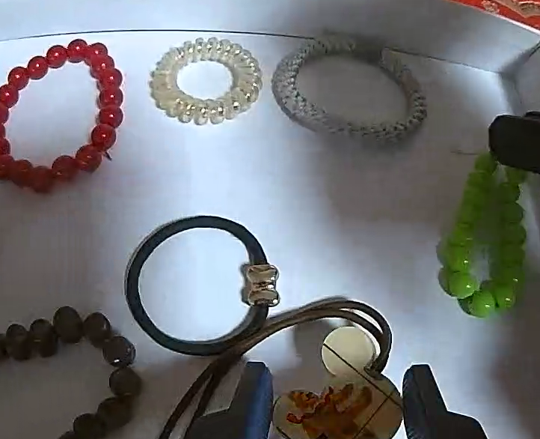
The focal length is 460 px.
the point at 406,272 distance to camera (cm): 15
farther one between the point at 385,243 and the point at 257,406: point at 385,243
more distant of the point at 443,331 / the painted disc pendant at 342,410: point at 443,331
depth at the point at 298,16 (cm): 18
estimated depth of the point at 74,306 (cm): 14
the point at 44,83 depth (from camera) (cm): 17
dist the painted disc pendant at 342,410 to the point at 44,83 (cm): 17
